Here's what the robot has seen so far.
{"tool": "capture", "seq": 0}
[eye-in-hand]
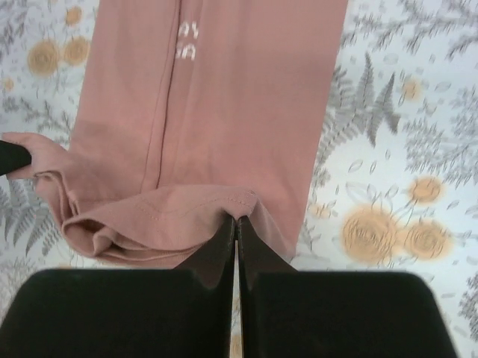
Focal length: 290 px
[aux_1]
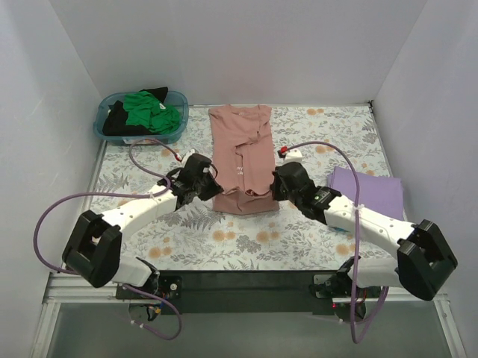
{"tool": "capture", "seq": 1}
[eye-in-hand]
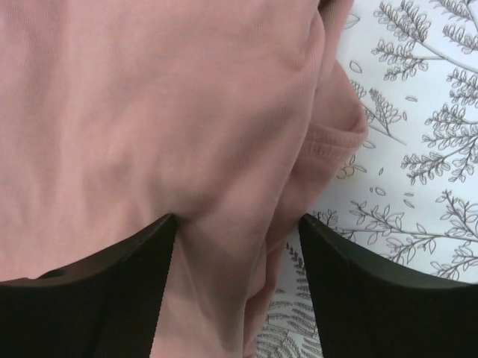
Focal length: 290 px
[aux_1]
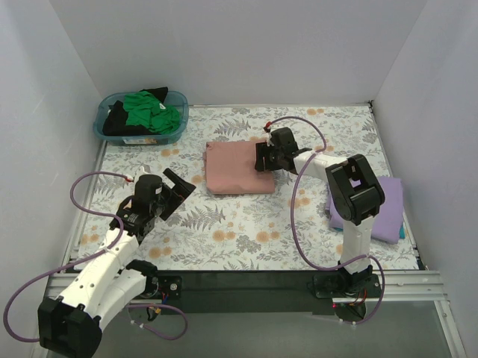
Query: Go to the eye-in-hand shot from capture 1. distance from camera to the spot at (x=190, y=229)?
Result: about 0.136m
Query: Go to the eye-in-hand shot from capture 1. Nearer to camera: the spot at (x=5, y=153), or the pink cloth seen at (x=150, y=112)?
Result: the pink cloth seen at (x=150, y=112)
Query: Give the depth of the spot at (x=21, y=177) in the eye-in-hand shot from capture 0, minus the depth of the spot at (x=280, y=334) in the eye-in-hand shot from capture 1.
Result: 0.039m
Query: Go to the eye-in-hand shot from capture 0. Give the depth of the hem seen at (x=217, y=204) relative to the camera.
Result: about 0.155m
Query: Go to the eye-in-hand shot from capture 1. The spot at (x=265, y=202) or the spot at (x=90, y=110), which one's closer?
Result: the spot at (x=265, y=202)
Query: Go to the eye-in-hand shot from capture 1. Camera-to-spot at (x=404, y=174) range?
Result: about 0.138m
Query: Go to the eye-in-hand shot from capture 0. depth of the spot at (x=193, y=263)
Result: about 0.084m
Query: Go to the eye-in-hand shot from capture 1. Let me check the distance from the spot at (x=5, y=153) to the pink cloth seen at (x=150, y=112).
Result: about 0.099m
